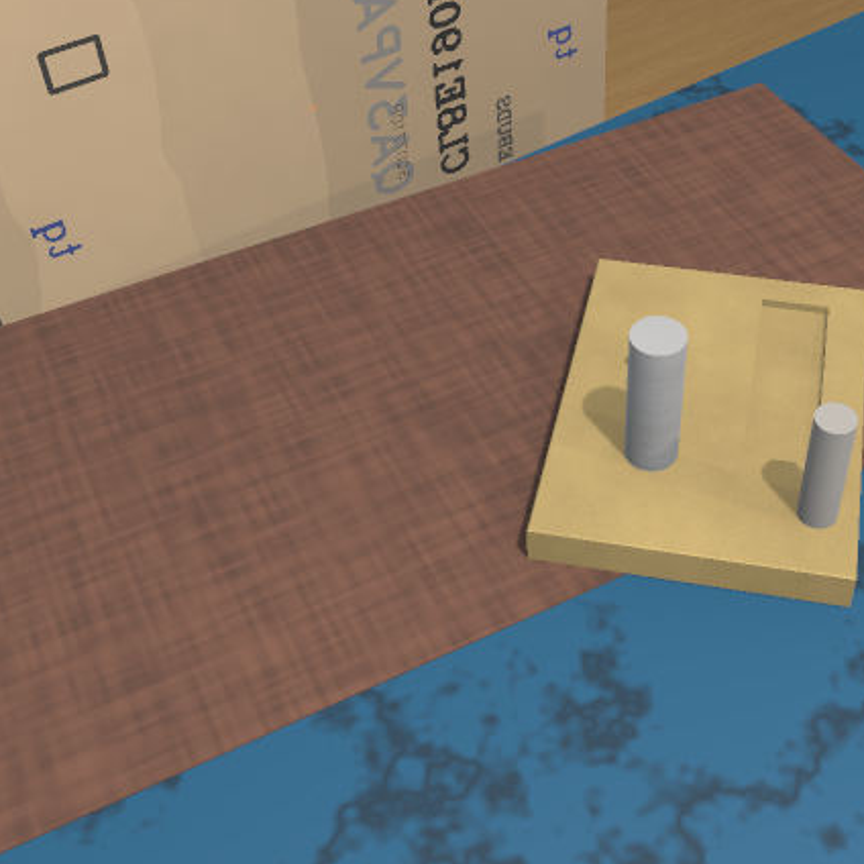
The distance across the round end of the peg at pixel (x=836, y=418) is 12 mm.
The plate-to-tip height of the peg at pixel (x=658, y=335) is 49 mm.
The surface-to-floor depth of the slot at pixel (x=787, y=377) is 3 mm.
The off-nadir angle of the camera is 43 degrees.
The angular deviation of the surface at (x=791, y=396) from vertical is 90 degrees.
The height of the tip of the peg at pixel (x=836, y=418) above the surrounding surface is 41 mm.
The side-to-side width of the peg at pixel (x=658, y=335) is 17 mm.
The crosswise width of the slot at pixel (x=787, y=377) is 23 mm.
